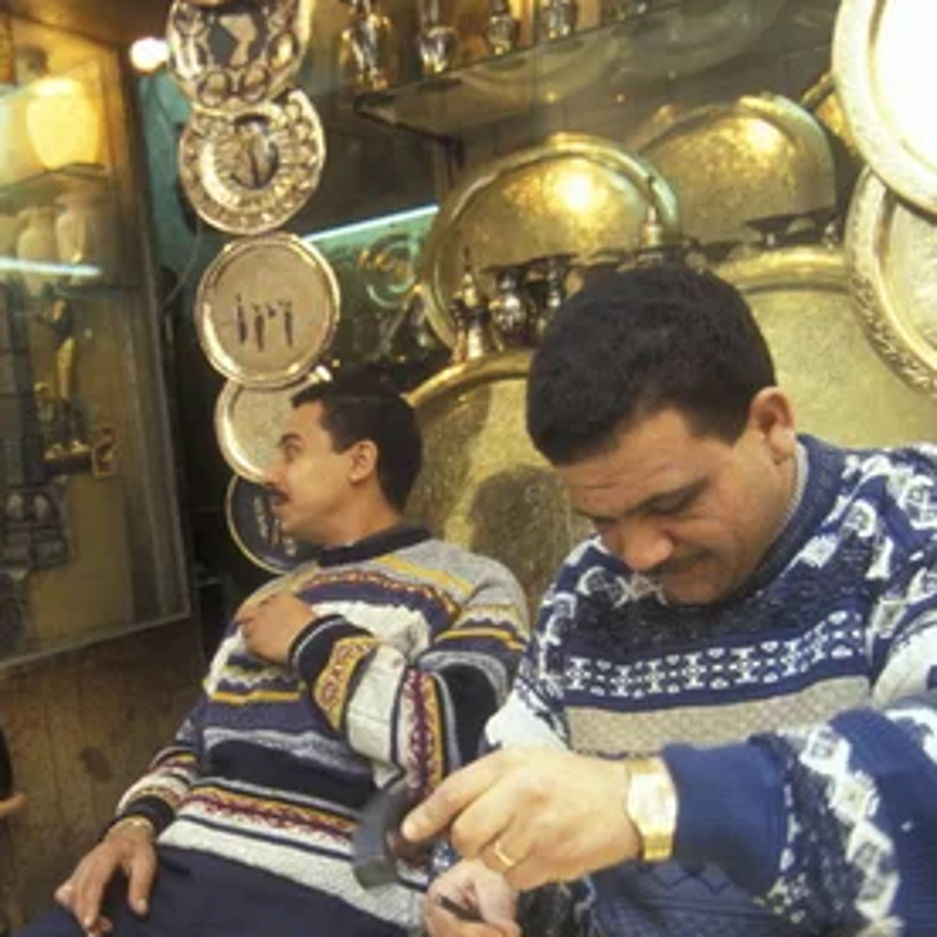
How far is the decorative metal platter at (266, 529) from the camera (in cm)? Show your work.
Edge pixels: (230, 477), (288, 573)
Physical size: about 33.7 cm
Size in pixels = sqrt((288 - 230)^2 + (573 - 477)^2) = 112 px
Focal length: about 1100 px
Distance = focal length * physical size / size in pixels = 1100 * 33.7 / 112 = 331.0 cm
